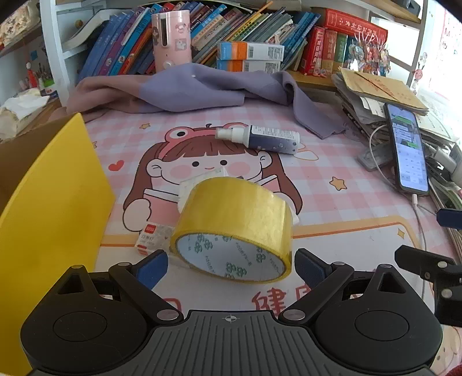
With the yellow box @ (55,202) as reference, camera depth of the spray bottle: farther.
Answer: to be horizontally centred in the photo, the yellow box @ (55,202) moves right.
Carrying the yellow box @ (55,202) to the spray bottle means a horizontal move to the right in the frame.
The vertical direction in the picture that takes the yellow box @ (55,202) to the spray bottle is up.
